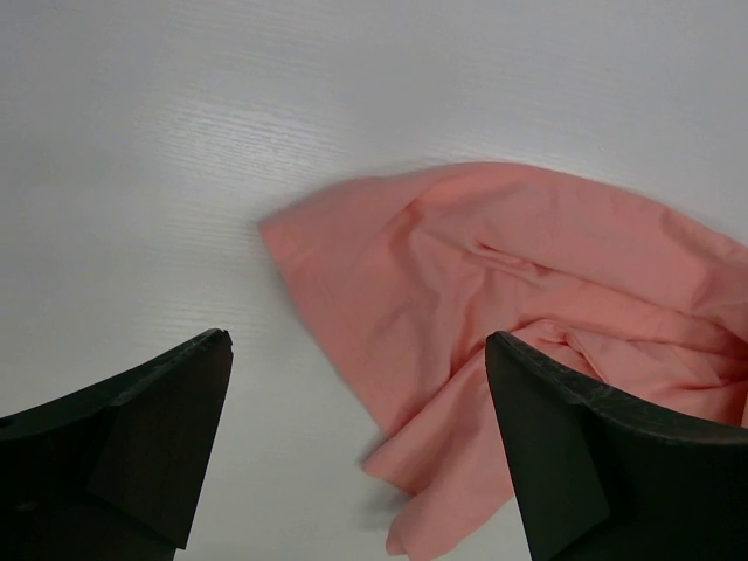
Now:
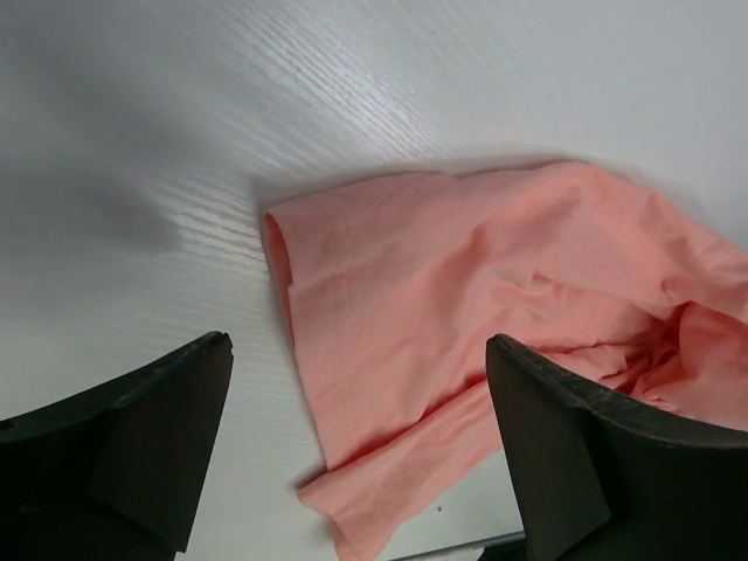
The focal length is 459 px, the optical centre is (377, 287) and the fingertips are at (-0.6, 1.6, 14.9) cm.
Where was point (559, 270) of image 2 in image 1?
[502, 239]
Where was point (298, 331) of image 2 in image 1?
[302, 309]
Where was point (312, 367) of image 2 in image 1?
[326, 338]
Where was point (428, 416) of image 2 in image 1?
[454, 375]
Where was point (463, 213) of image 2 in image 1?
[385, 198]
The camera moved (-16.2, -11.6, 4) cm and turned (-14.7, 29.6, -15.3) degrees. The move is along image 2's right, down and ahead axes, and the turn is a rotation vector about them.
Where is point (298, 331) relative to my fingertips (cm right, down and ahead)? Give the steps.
Match in image 1: (302, 309)
Lens distortion: small
Corrected for the turn = (302, 309) rotated by (14.7, -29.6, 15.3) degrees = (15, 111)
Disparity in x = 15 - 298 = -283 px
Pixels from centre = 15 - 377 = -362 px
Depth = (focal length * move right - pixels from centre * move ahead) / disparity = (459 * (-16.2) - (-362) * 4) / (-283) = (-7435.8 - (-1448)) / (-283) = -5987.8 / (-283) = 21.2 cm
Right of the camera = (x - centre x) * depth / focal length = (298 - 377) * 21.2 / 459 = -3.6 cm
Down from the camera = (y - centre y) * depth / focal length = (331 - 287) * 21.2 / 459 = 2.0 cm
Offset = (right, down, depth) - fingertips = (-3.6, 2.0, 21.2) - (-0.6, 1.6, 14.9) = (-3.0, 0.4, 6.3) cm
Between the fingers? no
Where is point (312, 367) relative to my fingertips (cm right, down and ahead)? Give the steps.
Match in image 1: (326, 338)
Lens distortion: small
Corrected for the turn = (326, 338) rotated by (14.7, -29.6, 15.3) degrees = (46, 159)
Disparity in x = 46 - 312 = -266 px
Pixels from centre = 46 - 377 = -331 px
Depth = (focal length * move right - pixels from centre * move ahead) / disparity = (459 * (-16.2) - (-331) * 4) / (-266) = (-7435.8 - (-1324)) / (-266) = -6111.8 / (-266) = 23.0 cm
Right of the camera = (x - centre x) * depth / focal length = (312 - 377) * 23.0 / 459 = -3.3 cm
Down from the camera = (y - centre y) * depth / focal length = (367 - 287) * 23.0 / 459 = 4.0 cm
Offset = (right, down, depth) - fingertips = (-3.3, 4.0, 23.0) - (-0.6, 1.6, 14.9) = (-2.7, 2.4, 8.1) cm
Between the fingers? no
